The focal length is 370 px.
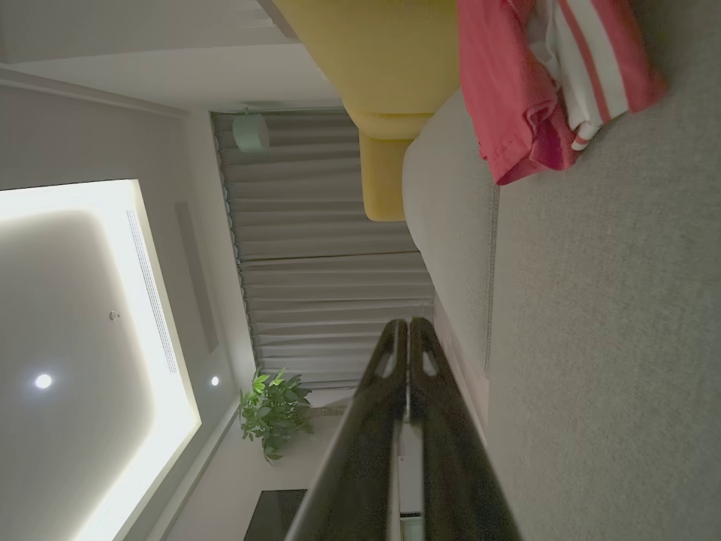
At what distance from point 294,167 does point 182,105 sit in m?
0.99

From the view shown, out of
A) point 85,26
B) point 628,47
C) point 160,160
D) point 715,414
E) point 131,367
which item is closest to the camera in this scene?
point 715,414

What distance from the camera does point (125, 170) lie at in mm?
2886

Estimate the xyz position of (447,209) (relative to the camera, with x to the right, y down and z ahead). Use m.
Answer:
(0.176, -0.123, 0.740)

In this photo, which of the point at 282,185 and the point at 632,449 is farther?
the point at 282,185

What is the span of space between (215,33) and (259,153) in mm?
2040

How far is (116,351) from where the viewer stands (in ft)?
8.79

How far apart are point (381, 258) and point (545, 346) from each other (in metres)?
3.60

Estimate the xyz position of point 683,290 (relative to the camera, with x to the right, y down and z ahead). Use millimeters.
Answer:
(124, 7, 127)

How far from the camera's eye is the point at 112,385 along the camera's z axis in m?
2.58

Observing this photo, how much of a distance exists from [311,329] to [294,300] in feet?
1.21

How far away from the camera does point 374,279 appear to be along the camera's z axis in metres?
3.91

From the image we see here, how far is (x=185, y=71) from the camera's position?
6.815 ft

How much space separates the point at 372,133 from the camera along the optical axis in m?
2.22

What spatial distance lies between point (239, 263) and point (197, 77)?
2042 millimetres

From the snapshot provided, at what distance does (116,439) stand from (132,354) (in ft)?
1.94

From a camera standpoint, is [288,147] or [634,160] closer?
[634,160]

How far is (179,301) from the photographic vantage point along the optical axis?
137.14 inches

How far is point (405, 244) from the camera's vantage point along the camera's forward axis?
148.20 inches

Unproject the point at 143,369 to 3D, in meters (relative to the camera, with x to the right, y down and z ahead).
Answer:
(-1.618, 0.746, 2.903)

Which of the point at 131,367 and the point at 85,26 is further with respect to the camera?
the point at 131,367

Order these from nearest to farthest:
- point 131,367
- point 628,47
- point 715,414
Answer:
point 715,414 < point 628,47 < point 131,367

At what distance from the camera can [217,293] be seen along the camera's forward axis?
4017mm
